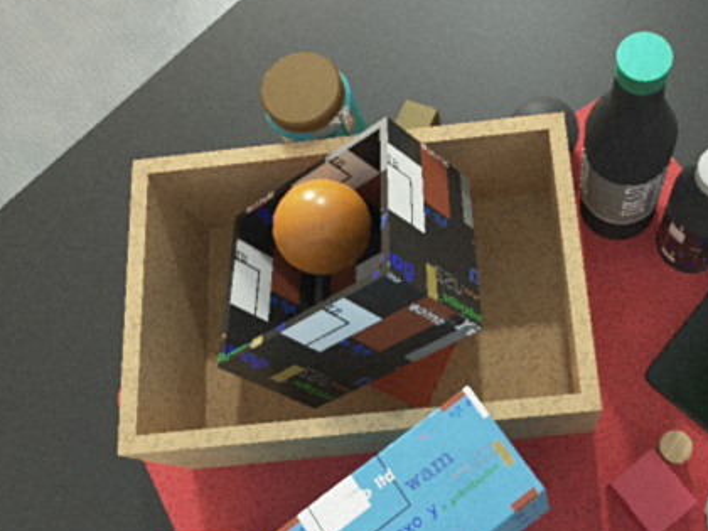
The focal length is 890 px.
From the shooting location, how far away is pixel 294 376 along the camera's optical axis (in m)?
0.605

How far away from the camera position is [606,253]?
672 mm

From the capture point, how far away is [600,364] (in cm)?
64.9

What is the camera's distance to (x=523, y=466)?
0.382 metres

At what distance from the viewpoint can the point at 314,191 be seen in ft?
1.902

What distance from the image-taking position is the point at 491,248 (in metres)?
0.690

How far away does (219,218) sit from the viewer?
0.725 m

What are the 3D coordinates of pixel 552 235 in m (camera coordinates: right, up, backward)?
(0.155, 0.023, -0.683)

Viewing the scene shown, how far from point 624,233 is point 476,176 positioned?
0.122 m

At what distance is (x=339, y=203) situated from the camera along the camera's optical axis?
577 millimetres

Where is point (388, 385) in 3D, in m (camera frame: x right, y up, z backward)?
(0.026, -0.089, -0.667)

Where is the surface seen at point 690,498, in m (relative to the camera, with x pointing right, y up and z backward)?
(0.216, -0.150, -0.558)

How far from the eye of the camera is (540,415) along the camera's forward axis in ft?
1.746
